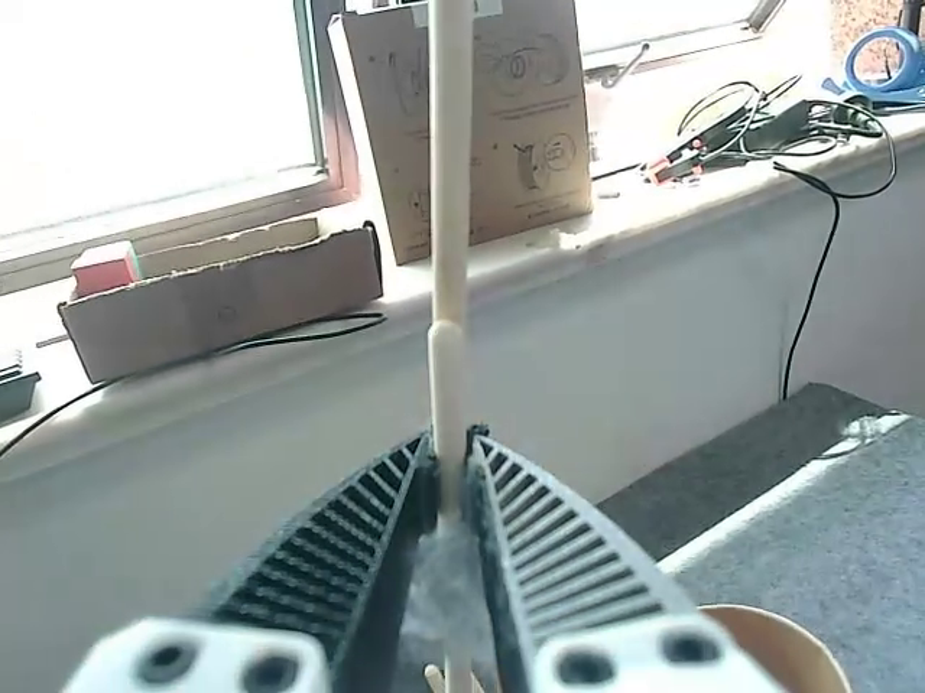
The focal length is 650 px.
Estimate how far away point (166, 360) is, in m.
0.384
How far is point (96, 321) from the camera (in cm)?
36.1
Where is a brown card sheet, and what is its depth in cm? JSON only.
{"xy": [492, 130], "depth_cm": 49.9}
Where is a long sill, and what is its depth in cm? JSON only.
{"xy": [694, 179], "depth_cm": 61.3}
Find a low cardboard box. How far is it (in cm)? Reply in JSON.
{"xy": [218, 296], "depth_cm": 38.5}
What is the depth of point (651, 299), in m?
0.589
